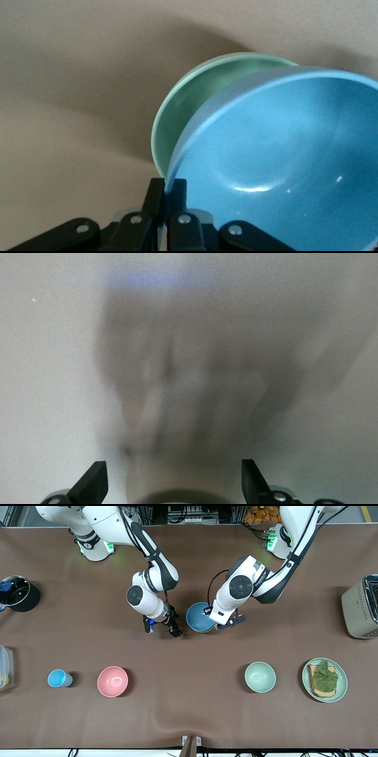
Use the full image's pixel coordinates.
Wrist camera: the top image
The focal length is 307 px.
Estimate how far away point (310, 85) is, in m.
0.172
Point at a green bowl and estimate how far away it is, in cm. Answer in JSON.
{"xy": [196, 97], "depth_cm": 24.4}
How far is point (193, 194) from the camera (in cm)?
18.9
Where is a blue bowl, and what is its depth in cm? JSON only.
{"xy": [303, 175], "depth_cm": 20.2}
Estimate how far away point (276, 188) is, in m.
0.208
